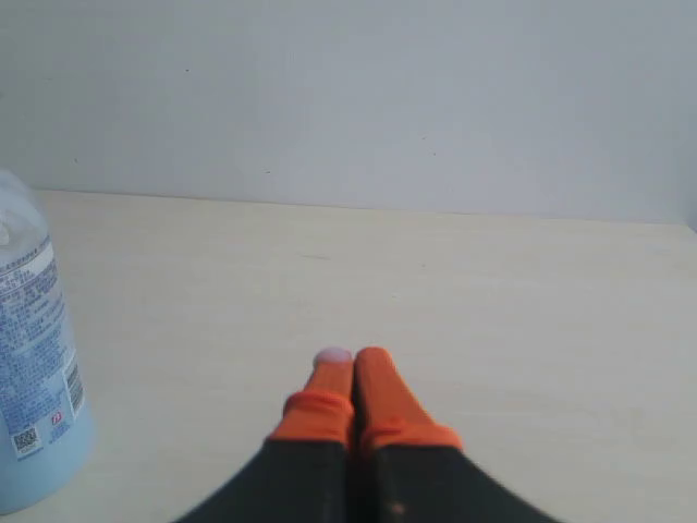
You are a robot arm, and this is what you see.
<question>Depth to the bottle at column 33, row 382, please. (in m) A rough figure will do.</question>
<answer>around 0.28 meters</answer>
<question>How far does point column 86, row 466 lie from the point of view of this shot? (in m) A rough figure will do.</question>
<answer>around 0.33 meters</answer>
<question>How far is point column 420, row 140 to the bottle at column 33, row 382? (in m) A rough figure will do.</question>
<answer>around 0.48 meters</answer>
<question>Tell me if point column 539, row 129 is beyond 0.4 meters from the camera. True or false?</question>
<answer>true</answer>
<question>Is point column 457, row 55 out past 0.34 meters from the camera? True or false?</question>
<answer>true</answer>
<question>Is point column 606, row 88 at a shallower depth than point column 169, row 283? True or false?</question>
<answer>false</answer>
